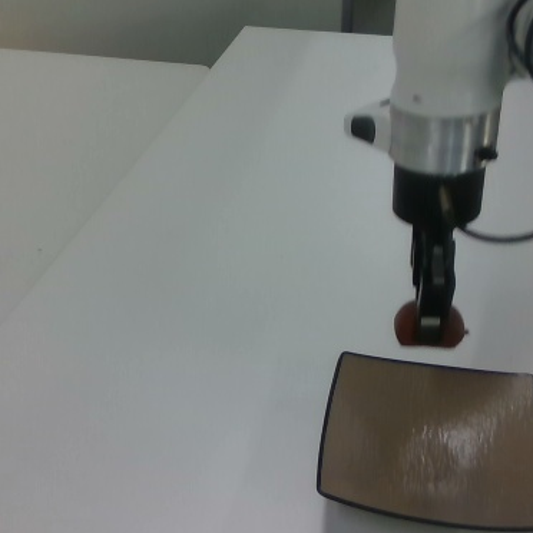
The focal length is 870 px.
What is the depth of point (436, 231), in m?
0.74
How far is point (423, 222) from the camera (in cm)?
73.7
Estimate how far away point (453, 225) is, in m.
0.73
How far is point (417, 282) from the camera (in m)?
0.78
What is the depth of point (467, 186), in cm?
71.9
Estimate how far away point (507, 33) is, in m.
0.67
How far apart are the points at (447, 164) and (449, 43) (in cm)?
9.8
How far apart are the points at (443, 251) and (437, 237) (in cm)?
1.5
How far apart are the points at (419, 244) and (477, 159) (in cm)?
9.8
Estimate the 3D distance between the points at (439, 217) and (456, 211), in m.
0.01
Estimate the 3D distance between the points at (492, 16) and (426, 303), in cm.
24.3
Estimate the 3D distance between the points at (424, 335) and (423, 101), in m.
0.23
